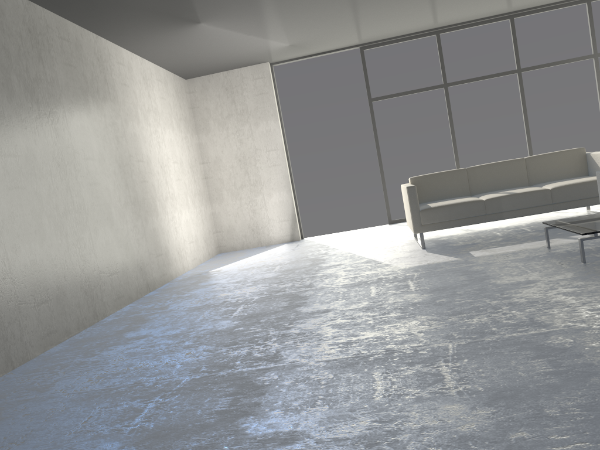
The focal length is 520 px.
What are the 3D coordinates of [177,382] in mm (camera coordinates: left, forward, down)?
(559, 2376, 722)

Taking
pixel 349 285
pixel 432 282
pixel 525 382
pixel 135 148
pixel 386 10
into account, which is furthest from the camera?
pixel 386 10

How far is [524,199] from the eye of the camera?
4.60 metres

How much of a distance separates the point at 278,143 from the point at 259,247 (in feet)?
4.88

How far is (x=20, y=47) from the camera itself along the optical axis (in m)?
3.71

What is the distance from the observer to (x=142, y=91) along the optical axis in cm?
571

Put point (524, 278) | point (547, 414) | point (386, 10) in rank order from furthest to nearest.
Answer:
point (386, 10) > point (524, 278) > point (547, 414)

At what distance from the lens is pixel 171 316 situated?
12.5 ft

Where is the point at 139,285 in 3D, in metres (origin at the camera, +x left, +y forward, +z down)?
(1.51, 4.89, 0.57)

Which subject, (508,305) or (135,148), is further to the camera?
(135,148)

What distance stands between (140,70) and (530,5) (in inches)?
193

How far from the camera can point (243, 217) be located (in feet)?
24.3

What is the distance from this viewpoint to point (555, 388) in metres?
1.68

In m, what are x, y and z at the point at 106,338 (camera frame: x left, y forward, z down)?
(1.29, 3.48, 0.76)

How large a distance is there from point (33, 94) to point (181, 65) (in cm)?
298

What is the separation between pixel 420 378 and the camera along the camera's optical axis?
1.95 m

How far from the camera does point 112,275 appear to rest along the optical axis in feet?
14.5

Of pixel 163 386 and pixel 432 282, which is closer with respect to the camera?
pixel 163 386

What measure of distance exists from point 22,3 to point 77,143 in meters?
1.07

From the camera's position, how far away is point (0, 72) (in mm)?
3446

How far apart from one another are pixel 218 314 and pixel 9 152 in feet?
5.71

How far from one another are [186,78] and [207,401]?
233 inches

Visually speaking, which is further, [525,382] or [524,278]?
[524,278]
